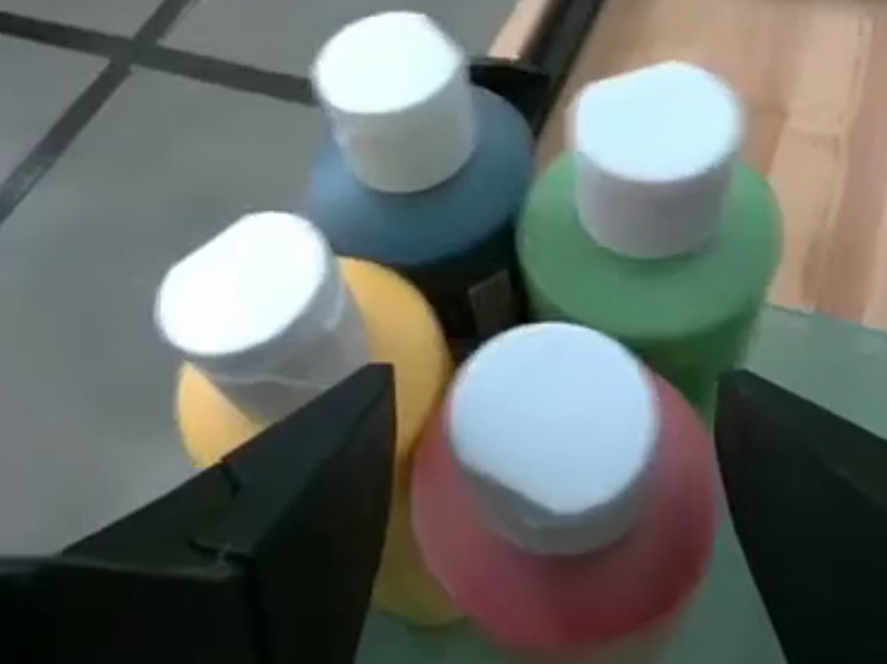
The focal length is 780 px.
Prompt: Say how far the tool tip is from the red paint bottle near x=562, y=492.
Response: 1.5 centimeters

